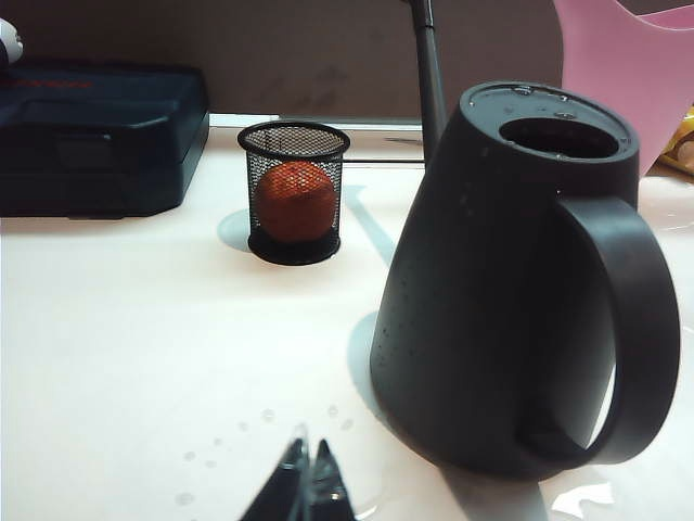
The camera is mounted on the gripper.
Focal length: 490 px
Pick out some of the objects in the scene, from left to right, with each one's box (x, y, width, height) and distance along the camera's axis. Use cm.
- black plastic case: [0, 63, 208, 155], 41.3 cm
- black mesh pen holder: [237, 120, 113, 145], 37.4 cm
- red ball: [255, 161, 81, 82], 38.0 cm
- black pitcher: [371, 82, 309, 397], 20.6 cm
- black pole: [409, 0, 39, 165], 35.3 cm
- pink plastic container: [554, 0, 140, 176], 49.7 cm

